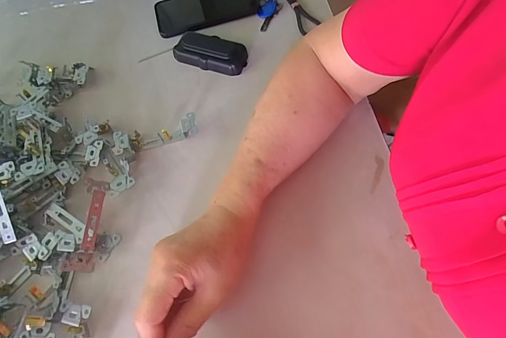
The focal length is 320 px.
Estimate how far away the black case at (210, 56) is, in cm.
47.8
